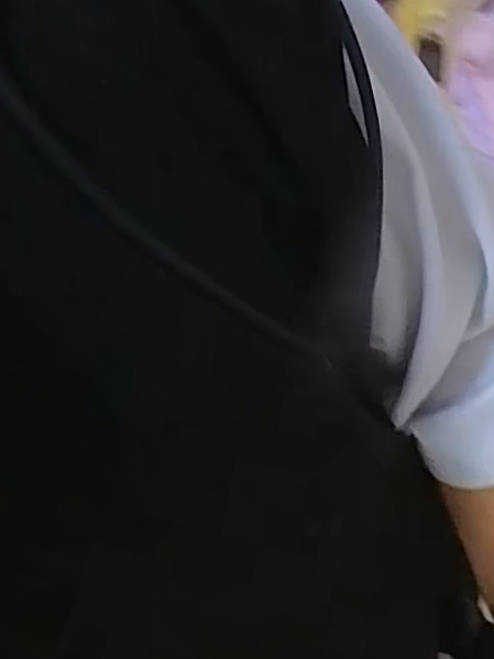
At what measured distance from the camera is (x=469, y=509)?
360 millimetres

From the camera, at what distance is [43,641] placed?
1.755ft

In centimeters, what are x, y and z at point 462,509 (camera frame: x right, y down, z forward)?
(11.1, 9.3, 36.4)

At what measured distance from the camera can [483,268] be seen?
1.069 feet

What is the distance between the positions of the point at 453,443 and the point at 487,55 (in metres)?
0.66

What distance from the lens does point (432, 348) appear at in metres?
0.34

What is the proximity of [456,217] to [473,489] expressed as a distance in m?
0.14

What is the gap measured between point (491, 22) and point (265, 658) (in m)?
0.73

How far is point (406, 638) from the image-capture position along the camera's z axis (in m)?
0.48

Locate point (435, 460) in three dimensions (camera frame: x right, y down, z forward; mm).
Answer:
(98, 68, 367)

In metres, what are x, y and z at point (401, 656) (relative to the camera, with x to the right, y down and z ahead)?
(0.104, 0.219, 0.482)

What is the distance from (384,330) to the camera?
1.103ft

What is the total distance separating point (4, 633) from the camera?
53.5cm

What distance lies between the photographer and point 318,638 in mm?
505

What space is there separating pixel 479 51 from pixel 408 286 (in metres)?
0.66

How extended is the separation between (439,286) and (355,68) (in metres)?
0.12

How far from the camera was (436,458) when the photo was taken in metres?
0.37
